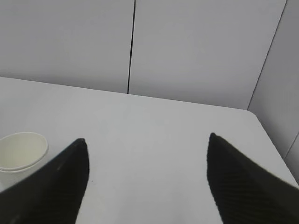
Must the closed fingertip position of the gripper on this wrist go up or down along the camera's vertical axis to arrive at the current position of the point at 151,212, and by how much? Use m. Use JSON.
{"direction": "down", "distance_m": 0.140}

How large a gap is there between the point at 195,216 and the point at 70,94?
17.37 inches

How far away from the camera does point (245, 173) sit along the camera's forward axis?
84 mm

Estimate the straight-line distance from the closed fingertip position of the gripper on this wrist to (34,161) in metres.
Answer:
0.236

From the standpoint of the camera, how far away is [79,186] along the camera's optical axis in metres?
0.104

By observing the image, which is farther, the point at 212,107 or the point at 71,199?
the point at 212,107

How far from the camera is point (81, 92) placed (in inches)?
25.17

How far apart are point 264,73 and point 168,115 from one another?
1.034 feet

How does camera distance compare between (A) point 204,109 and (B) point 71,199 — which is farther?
(A) point 204,109

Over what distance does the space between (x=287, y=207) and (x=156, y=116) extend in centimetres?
52.3

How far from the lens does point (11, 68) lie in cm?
67.8

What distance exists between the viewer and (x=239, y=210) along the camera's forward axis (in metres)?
0.085

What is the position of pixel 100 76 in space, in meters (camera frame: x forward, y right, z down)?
(0.689, -0.151, -0.082)

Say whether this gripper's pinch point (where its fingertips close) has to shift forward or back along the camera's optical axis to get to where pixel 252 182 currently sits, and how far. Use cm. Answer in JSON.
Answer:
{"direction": "back", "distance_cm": 4.3}

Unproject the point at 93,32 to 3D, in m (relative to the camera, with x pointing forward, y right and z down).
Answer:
(0.623, -0.155, -0.193)

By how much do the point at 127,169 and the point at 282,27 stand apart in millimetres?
530

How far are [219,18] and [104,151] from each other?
0.446 metres

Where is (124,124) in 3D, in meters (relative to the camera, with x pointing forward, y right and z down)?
(0.538, -0.060, 0.048)

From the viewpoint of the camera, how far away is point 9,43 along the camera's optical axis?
64.0 cm

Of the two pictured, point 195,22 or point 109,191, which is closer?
point 109,191

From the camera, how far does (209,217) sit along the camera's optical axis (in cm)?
35.4

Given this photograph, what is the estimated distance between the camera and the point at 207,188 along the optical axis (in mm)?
402

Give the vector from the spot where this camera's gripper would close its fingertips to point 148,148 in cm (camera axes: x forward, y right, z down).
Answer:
(35.2, -0.3, 6.9)

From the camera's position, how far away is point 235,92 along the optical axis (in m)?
0.716

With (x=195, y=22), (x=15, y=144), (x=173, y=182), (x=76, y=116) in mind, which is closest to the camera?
(x=15, y=144)

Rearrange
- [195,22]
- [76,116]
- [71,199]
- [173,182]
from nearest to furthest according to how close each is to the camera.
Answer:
1. [71,199]
2. [173,182]
3. [76,116]
4. [195,22]

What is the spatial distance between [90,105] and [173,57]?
0.880 ft
